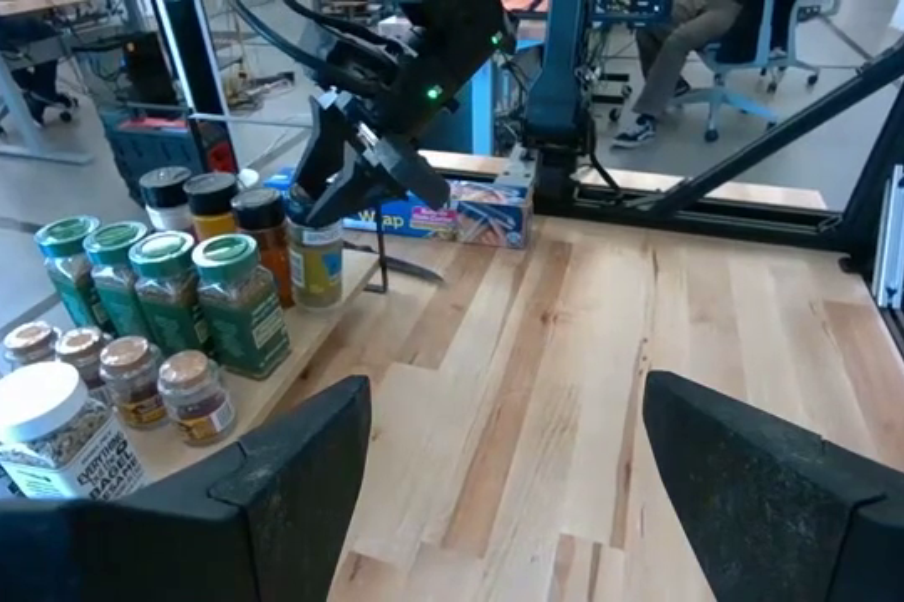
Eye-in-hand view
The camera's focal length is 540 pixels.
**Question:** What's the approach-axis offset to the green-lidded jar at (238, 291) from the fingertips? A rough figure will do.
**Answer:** Moving straight along its axis, the tool tip reaches the level of the green-lidded jar at (238, 291) after 26 centimetres.

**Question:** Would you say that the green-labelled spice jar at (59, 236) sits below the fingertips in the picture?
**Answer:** No.

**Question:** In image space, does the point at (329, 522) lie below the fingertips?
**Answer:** Yes.

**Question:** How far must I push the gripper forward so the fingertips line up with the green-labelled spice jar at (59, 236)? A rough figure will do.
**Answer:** Looking down the gripper's axis, the fingertips are behind the green-labelled spice jar at (59, 236) by 30 centimetres.

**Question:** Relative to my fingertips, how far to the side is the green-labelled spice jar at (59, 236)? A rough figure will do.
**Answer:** The arm's lateral step to align the jaws with the green-labelled spice jar at (59, 236) is 31 centimetres left.

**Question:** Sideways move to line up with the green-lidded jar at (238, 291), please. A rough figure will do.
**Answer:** Centering the tool tip on the green-lidded jar at (238, 291) calls for a sideways translation of 16 centimetres left.

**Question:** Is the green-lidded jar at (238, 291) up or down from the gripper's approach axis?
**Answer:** In the end effector's frame, pointing straight at the green-lidded jar at (238, 291) requires the gripper to move down.

